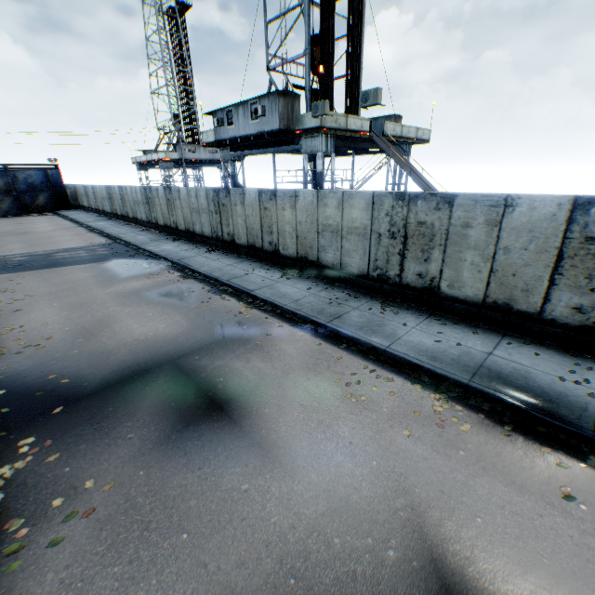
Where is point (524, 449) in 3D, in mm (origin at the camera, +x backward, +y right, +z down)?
(-4801, 3668, 2453)

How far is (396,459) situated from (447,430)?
46.8 inches

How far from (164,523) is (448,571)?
11.5 ft

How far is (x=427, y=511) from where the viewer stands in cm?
396

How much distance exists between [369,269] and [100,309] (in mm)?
9534

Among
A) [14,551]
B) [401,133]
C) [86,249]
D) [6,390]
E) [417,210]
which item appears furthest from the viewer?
[401,133]

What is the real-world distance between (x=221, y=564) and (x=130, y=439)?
272cm

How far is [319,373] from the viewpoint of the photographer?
6770mm

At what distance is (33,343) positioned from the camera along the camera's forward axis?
8.33m

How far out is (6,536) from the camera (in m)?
3.81

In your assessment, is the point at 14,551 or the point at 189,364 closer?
the point at 14,551

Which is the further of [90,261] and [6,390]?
[90,261]

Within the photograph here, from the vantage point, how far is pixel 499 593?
3.18 metres

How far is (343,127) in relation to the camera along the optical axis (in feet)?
56.2

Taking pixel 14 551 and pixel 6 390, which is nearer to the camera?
pixel 14 551

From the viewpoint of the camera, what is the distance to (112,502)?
418cm

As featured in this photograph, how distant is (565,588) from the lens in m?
3.20

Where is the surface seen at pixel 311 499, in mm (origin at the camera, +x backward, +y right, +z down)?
(-4145, 201, 2817)

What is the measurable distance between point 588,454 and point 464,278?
185 inches

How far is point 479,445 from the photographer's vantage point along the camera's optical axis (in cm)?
489

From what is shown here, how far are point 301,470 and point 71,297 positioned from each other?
37.7 feet

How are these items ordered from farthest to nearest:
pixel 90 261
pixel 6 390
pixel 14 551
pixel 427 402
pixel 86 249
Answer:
pixel 86 249 > pixel 90 261 > pixel 6 390 > pixel 427 402 > pixel 14 551

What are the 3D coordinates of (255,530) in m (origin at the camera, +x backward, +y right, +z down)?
(-3.81, -0.54, 2.98)
